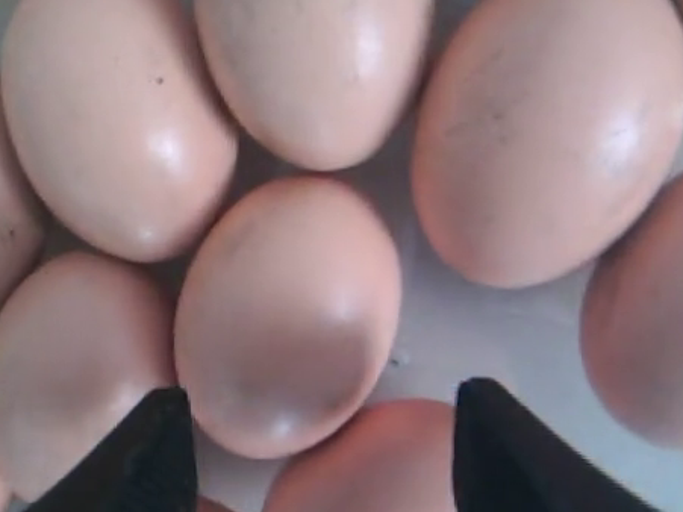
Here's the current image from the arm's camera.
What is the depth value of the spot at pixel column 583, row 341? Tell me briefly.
Somewhere near 14.1cm.

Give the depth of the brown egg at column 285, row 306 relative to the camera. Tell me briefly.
Close to 13.3cm.

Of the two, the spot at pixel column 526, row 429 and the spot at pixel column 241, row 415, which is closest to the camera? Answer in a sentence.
The nearer one is the spot at pixel column 526, row 429.

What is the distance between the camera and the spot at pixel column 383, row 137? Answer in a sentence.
I'd say 13.2cm.

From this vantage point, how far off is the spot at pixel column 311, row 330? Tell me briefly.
Estimated at 13.4cm.

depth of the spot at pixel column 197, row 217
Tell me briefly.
Maybe 13.9cm.

